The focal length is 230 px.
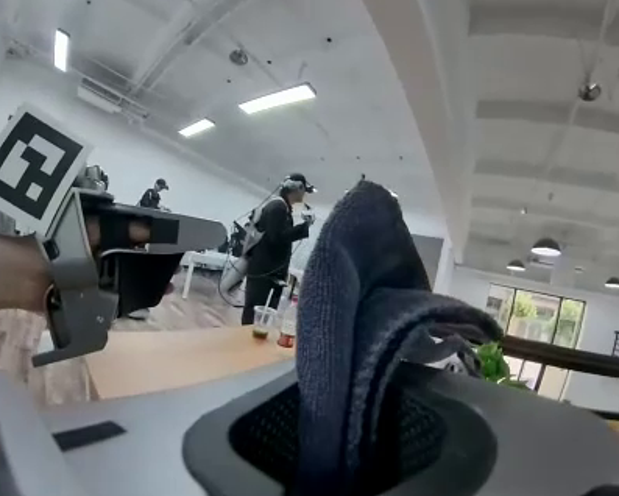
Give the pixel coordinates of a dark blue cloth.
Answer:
(359, 300)

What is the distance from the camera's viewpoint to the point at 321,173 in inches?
239.87

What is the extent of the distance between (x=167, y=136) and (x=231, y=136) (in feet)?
4.713

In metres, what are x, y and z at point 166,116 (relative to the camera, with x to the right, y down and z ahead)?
(-3.126, -2.759, 4.337)

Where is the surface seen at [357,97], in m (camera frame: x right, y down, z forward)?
(0.677, -2.260, 3.113)

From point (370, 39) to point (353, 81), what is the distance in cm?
75.1

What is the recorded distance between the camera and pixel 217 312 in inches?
133.35

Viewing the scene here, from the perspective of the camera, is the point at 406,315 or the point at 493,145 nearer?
the point at 406,315

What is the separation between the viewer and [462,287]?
18.123ft

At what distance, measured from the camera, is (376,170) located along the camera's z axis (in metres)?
5.170

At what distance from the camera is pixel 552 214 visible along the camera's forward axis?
3408mm

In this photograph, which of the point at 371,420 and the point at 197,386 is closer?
the point at 371,420

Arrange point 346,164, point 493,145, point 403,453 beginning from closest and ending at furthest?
point 403,453 → point 493,145 → point 346,164

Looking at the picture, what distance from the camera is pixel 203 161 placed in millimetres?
5369

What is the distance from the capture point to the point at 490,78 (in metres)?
1.882

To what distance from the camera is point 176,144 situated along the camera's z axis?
4823 millimetres

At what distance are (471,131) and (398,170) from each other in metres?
2.115

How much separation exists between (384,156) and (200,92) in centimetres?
379.1
